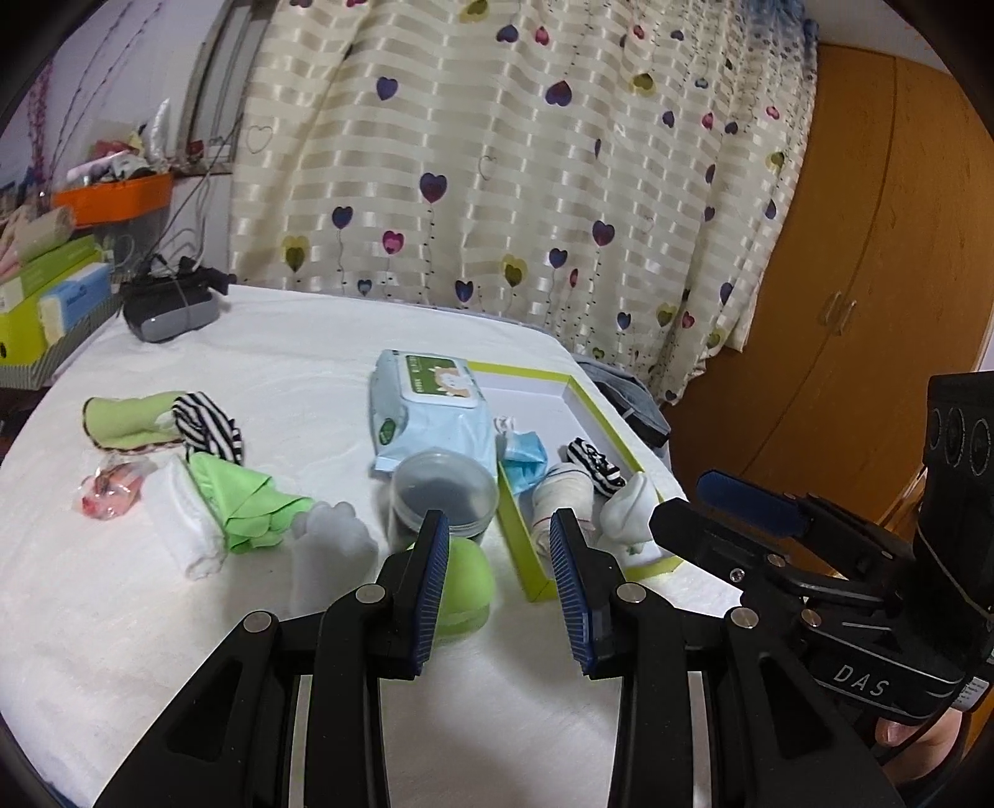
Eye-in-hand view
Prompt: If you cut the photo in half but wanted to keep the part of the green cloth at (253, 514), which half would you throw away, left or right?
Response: Right.

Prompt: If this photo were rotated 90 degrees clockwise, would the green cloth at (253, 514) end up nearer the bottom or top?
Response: Top.

